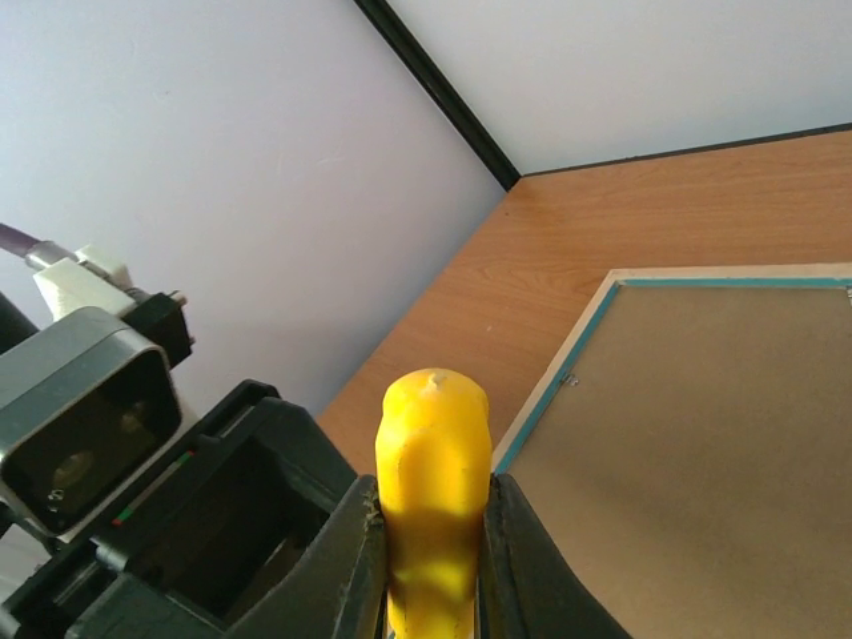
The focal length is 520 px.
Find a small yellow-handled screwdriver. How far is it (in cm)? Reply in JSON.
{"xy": [433, 439], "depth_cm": 7.4}
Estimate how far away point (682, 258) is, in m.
0.483
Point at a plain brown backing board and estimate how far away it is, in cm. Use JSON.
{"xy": [684, 475], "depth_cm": 33.3}
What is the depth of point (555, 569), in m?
0.062
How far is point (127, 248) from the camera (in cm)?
71.3
